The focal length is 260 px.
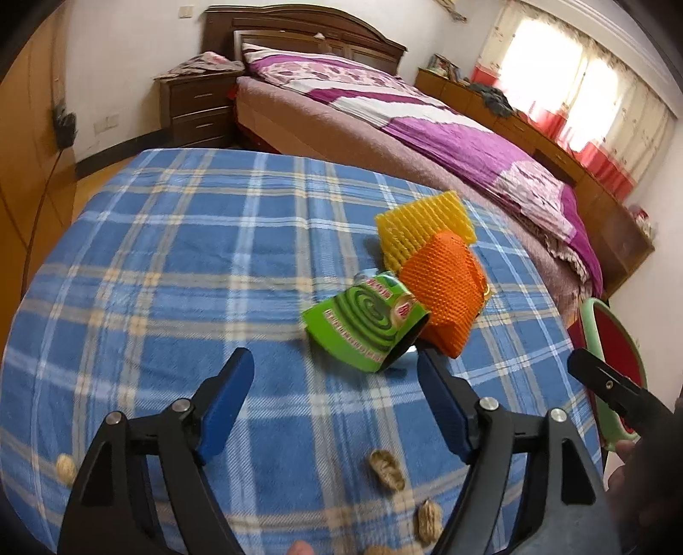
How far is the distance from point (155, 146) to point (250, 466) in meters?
1.92

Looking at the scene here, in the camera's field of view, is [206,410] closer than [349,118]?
Yes

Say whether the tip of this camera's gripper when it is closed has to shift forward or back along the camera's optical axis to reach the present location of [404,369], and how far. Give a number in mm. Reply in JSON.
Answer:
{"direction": "forward", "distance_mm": 31}

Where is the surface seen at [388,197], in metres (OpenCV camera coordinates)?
(0.059, -0.100, 0.295)

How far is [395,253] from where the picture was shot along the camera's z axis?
205 millimetres

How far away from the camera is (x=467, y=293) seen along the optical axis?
0.526 feet

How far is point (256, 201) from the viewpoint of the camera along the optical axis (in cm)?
23.1

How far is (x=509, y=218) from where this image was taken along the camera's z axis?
2.025 feet

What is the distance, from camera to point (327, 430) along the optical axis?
0.13 metres

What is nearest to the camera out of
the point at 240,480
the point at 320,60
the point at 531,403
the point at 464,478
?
the point at 240,480

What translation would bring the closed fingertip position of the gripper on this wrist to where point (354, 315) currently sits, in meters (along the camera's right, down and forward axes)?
(0.010, -0.015, 0.022)

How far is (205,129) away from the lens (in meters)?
1.19

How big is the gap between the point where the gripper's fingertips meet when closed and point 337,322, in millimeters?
22

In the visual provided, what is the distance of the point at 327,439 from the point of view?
12.3cm

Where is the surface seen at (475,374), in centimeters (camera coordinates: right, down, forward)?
(10.4, 6.9, 17.1)

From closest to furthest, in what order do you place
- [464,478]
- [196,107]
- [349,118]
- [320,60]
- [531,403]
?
1. [464,478]
2. [531,403]
3. [349,118]
4. [196,107]
5. [320,60]

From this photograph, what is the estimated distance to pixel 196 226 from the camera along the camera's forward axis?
19.4cm

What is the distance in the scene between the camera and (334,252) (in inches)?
8.36

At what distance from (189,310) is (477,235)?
32.5 cm

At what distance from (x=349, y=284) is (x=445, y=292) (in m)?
0.07

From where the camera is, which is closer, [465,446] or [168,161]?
[465,446]

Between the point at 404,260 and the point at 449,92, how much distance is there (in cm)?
330.2

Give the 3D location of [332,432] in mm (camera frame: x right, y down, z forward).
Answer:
(-3, 82, 126)

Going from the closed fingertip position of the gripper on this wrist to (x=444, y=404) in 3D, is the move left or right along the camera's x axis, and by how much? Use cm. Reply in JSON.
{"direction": "right", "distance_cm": 3.8}

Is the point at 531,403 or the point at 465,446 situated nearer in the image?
the point at 465,446

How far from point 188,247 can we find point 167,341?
7.9cm

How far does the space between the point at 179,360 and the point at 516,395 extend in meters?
0.25
